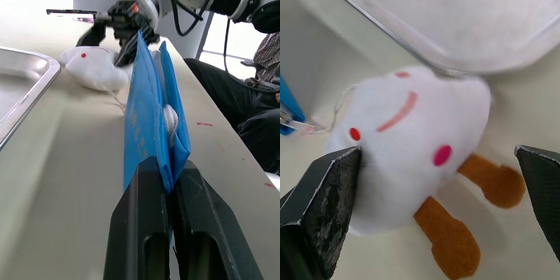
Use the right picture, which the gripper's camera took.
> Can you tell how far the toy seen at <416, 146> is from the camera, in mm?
86 mm.
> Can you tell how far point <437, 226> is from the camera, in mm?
101 mm.
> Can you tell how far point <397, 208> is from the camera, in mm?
92 mm.
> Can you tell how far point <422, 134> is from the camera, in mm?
87 mm.
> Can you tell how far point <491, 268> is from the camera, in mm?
96 mm.
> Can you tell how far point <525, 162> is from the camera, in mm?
94 mm.
